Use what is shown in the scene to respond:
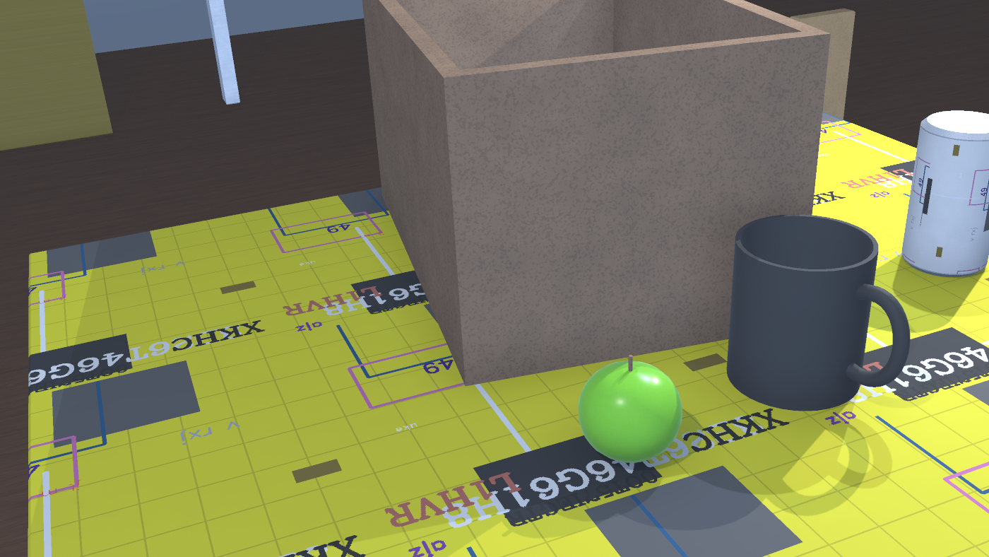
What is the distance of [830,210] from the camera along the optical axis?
3.108 ft

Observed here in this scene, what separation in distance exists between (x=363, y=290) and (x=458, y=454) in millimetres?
249

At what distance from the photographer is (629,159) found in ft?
2.165

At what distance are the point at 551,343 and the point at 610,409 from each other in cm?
12.6

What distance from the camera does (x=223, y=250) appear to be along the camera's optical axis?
36.65 inches

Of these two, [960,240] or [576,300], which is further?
[960,240]

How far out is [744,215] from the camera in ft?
2.301

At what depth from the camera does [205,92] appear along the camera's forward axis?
13.611 feet

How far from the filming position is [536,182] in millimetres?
650

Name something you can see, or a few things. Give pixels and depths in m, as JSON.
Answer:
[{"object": "can", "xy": [949, 196], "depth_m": 0.784}]

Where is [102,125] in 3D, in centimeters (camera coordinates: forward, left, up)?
(367.3, 143.8, 56.1)

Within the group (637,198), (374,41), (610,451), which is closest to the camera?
(610,451)

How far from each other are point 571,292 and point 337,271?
0.267 metres

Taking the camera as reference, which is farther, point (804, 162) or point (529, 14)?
point (529, 14)

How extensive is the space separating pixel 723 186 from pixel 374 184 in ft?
8.146

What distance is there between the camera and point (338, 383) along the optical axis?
2.343ft

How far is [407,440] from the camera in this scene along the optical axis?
648 mm

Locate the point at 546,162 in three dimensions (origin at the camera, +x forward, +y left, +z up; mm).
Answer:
(646, -33, 75)
